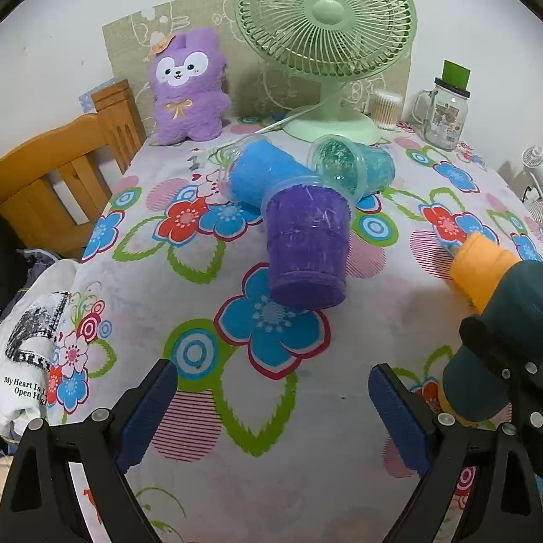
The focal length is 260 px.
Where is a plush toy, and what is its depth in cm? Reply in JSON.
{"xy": [190, 78], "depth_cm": 28.3}
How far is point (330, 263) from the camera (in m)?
0.156
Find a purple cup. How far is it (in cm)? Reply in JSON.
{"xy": [306, 214], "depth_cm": 16.3}
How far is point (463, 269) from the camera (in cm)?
16.9
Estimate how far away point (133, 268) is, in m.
0.228
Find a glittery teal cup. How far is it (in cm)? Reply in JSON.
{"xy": [360, 168], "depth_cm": 20.5}
